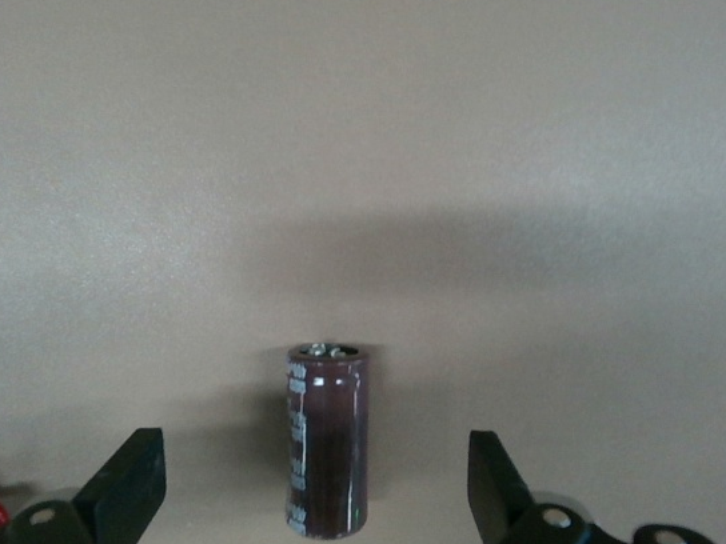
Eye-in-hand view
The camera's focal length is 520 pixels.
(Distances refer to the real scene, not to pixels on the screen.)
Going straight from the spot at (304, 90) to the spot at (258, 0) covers 4 centimetres.
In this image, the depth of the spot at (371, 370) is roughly 20 centimetres.
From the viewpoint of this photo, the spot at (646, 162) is 21 centimetres away.
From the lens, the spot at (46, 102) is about 19 centimetres away.
